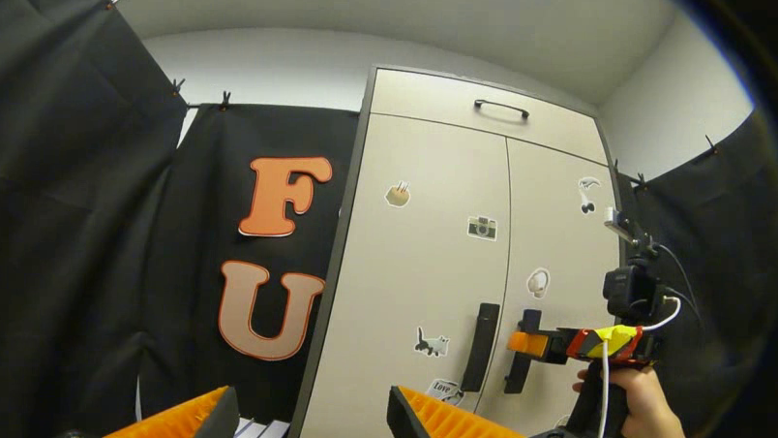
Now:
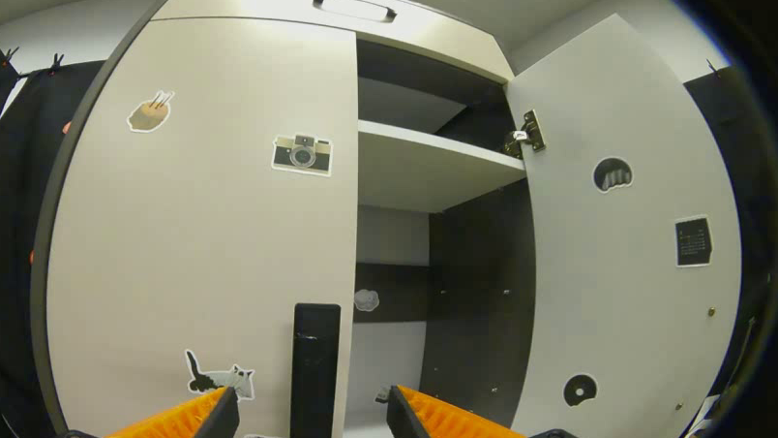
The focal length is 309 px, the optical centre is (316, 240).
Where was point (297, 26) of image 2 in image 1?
[470, 132]
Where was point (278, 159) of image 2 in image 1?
[470, 230]
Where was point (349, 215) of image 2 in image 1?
[503, 263]
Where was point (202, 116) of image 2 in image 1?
[429, 201]
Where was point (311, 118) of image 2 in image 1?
[485, 205]
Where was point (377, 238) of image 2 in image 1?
hidden
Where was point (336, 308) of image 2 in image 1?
[497, 309]
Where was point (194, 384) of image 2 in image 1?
[417, 347]
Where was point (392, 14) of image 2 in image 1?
[525, 114]
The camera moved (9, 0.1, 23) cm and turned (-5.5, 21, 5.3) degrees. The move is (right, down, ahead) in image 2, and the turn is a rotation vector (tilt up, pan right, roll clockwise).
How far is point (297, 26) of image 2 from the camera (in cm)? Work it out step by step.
Match in image 1: (470, 132)
Lens distortion: too large to triangulate
Depth ≈ 27.6 cm
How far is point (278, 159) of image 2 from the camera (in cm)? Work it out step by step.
Match in image 1: (470, 230)
Lens distortion: too large to triangulate
Depth ≈ 23.6 cm
